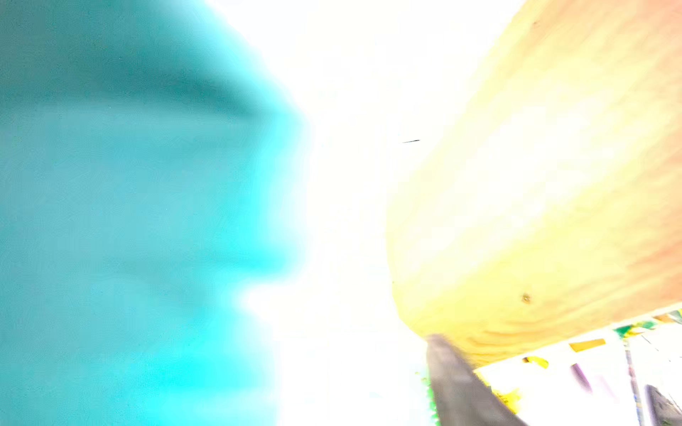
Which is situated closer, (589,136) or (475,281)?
(589,136)

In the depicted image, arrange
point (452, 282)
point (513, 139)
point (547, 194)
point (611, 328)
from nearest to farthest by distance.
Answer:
point (611, 328) < point (547, 194) < point (513, 139) < point (452, 282)

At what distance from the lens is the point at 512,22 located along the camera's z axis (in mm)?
253

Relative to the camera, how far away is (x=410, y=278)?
0.335m

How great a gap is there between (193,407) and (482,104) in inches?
13.16

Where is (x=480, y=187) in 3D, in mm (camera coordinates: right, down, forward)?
(156, -22, 261)

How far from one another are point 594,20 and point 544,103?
0.201ft

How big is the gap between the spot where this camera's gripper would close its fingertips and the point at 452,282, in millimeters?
227

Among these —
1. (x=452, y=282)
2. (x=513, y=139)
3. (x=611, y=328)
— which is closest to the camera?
(x=611, y=328)

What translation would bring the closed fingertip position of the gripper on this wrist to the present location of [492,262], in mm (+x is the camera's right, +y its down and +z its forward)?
(156, -1, 144)

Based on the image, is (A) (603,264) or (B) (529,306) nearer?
(A) (603,264)

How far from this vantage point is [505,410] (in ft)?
0.226

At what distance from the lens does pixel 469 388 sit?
76mm

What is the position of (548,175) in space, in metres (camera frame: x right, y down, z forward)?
(0.183, -0.027, 0.206)

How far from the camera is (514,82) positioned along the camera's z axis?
0.241 meters

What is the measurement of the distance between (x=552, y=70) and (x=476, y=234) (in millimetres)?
155

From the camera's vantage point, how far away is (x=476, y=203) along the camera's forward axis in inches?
10.29

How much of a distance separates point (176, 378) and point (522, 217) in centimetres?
26.8

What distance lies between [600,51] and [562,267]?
161 millimetres

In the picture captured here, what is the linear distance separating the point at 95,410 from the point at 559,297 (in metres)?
0.371

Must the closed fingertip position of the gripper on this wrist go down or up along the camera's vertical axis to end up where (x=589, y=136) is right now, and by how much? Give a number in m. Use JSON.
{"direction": "up", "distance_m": 0.103}

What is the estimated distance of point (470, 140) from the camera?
10.96 inches

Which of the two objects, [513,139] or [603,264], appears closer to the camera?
[603,264]

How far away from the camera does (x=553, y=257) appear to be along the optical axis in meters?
0.197

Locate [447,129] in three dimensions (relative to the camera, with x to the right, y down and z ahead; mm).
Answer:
(144, -97, 312)

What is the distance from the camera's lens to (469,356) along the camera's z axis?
8.8 centimetres

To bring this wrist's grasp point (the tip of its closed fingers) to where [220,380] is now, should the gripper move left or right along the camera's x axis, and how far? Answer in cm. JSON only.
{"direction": "left", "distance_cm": 10.9}
